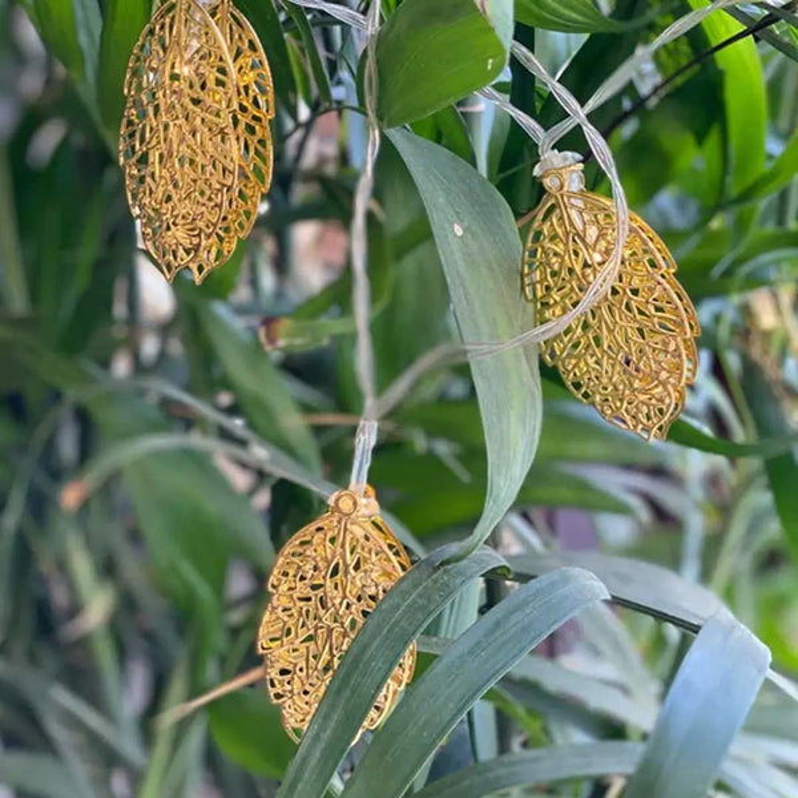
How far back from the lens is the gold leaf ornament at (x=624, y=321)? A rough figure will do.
~31 cm
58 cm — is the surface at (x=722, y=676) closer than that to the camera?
yes
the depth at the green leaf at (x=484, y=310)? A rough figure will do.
~30 cm
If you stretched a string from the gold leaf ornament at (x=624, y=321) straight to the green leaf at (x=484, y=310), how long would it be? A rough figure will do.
~3 cm
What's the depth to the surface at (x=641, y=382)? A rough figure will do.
~31 cm
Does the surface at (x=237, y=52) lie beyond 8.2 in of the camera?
yes
